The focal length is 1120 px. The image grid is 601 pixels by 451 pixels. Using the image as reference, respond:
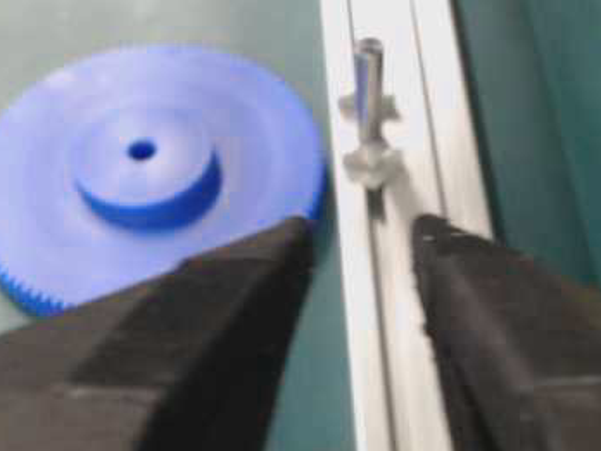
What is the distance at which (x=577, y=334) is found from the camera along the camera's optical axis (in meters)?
0.10

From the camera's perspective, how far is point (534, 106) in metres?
0.51

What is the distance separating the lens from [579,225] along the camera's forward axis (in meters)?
0.46

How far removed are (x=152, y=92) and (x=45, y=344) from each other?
0.41 meters

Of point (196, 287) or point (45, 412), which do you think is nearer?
point (45, 412)

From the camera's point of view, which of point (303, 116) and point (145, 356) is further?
point (303, 116)

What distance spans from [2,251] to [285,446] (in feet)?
0.46

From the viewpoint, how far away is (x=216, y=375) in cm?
10.5

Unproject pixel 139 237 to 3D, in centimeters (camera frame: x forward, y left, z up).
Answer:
(45.0, 6.4, -0.5)

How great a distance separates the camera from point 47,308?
440mm

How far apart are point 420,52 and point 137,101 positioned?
0.421 feet

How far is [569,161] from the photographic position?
0.48 metres

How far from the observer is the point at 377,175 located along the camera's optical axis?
0.45m

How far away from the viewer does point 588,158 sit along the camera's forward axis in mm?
485

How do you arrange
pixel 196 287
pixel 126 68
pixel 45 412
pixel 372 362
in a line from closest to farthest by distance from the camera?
pixel 45 412
pixel 196 287
pixel 372 362
pixel 126 68

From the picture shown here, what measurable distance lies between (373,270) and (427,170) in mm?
52

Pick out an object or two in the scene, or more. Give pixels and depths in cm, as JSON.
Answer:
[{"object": "shaft", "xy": [368, 87], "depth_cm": 43.8}, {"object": "gear", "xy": [145, 184], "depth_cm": 45.2}]

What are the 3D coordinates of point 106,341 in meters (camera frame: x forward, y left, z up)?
(0.099, 0.017, -0.010)
